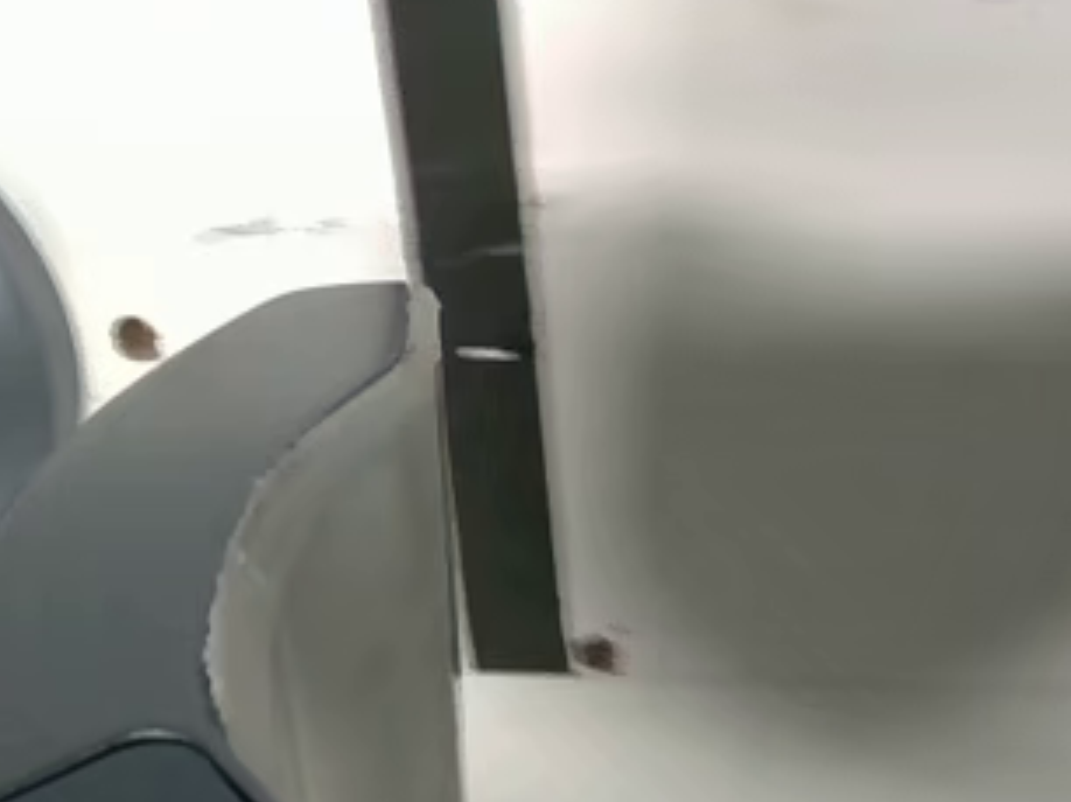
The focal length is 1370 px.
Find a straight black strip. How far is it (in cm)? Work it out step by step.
Position in the image: (467, 250)
Endpoints: (415, 265), (526, 252)
Apparent span = √((526 - 415)² + (265 - 252)²) = 112 px
Real span ≈ 1.9 cm
Depth = focal length × real span / apparent span = 1370 × 1.9 / 112 = 23.2 cm
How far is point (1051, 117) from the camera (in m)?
0.198
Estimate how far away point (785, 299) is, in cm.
21.9
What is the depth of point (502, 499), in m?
0.247
